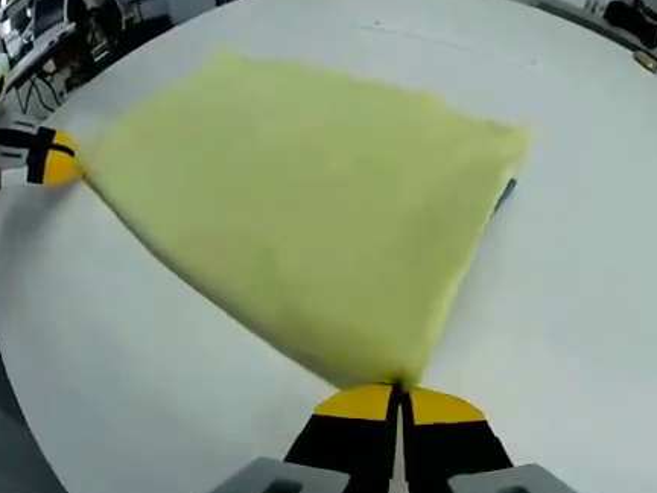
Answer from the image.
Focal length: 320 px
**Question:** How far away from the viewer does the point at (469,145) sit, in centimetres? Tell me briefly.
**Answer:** Depth: 19.2 cm.

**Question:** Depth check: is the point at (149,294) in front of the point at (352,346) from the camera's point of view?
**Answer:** no

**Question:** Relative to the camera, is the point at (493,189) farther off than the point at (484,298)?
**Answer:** yes

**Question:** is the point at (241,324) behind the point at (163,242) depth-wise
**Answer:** no

